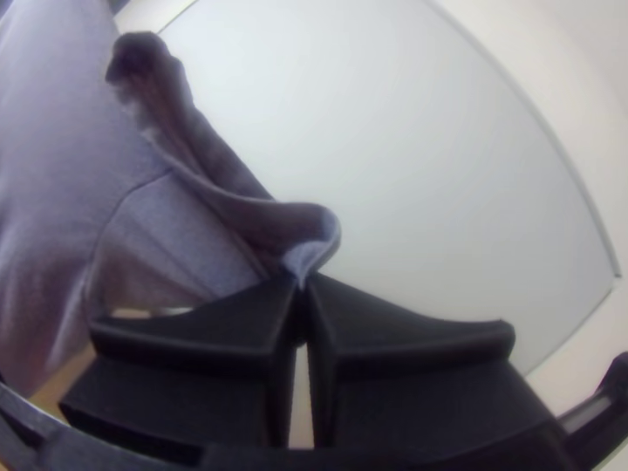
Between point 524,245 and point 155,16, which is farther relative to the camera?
point 155,16

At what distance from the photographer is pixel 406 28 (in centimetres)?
73.4

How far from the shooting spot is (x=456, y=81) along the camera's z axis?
70.9cm

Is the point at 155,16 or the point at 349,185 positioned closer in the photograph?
the point at 349,185

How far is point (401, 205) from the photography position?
0.75m

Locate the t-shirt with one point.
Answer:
[51,158]

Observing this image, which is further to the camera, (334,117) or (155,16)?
(155,16)

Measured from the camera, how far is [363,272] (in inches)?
30.47

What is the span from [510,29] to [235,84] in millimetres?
957

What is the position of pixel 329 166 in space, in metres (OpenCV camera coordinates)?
(0.041, -0.185, 0.790)

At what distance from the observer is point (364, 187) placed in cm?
77.1

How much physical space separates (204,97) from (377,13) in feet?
2.10

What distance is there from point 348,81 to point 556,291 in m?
0.88

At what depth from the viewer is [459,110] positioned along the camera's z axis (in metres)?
0.71

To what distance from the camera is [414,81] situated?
736 millimetres

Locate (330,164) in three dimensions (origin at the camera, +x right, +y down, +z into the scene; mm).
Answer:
(44, -190, 789)

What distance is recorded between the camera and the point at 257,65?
836 mm

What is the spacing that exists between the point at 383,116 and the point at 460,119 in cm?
22.3
